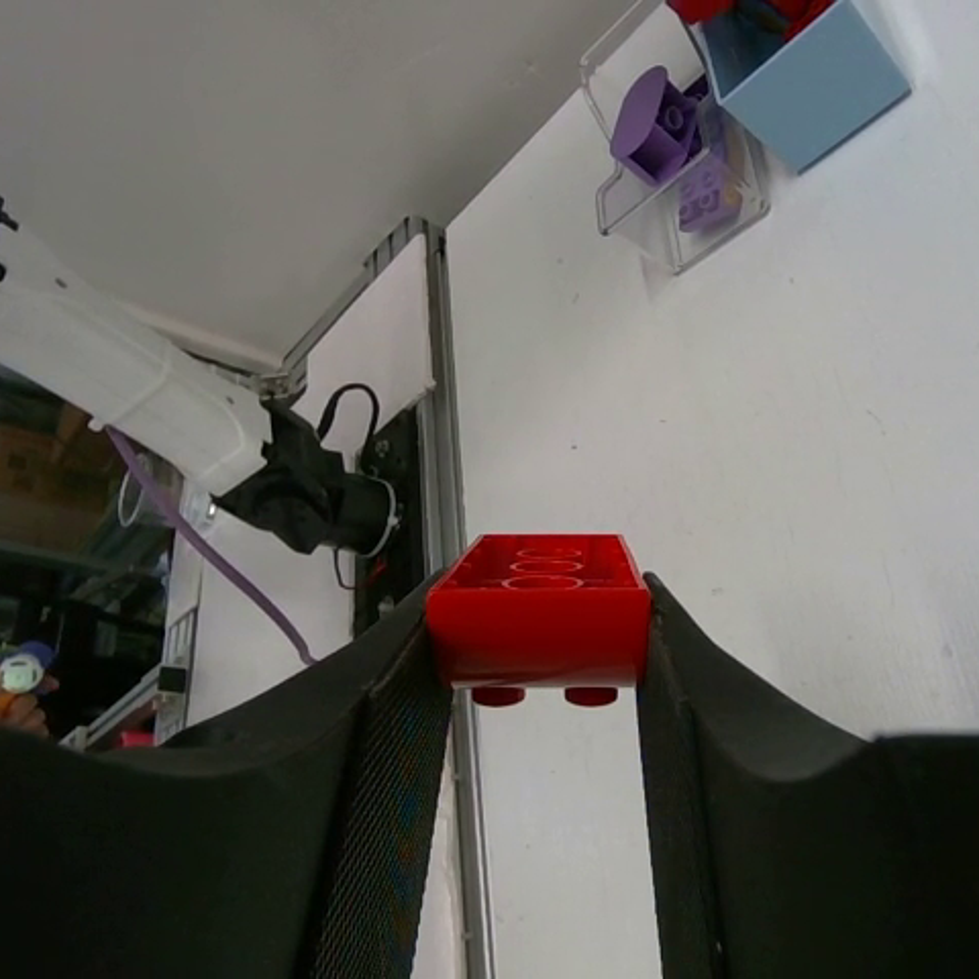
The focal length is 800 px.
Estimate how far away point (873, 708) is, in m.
0.340
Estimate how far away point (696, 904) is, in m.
0.073
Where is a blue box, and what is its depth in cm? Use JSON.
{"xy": [806, 92], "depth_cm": 40.1}
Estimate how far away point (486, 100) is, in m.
0.710
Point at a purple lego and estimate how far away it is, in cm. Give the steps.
Position in the image: (655, 133)
Edges: (624, 100), (690, 158)
Size in the image = √((690 − 624)² + (158 − 100)²) = 88 px
Actual size ≈ 5.6 cm
Distance from the camera = focal length × actual size ÷ size in the image = 800 × 5.6 ÷ 88 = 50.9 cm
